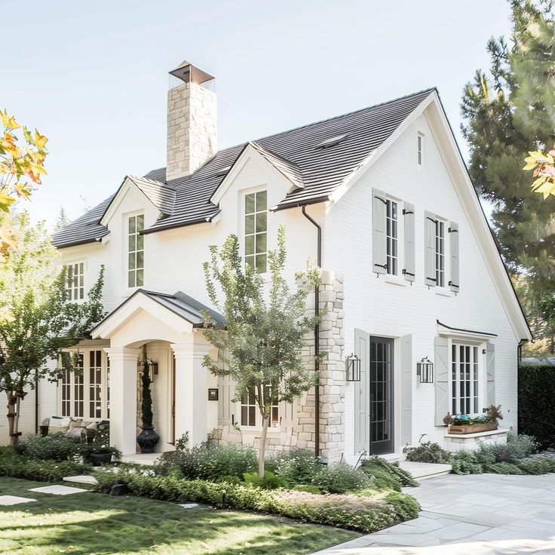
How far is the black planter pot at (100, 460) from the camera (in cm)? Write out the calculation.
Edges: (90, 460), (111, 458)
Actual size ≈ 39.0 cm
Apparent size = √((111 − 90)² + (460 − 458)²) = 21 px
Focal length ≈ 680 px
Depth = focal length × actual size / apparent size = 680 × 39.0 / 21 = 1262.9 cm
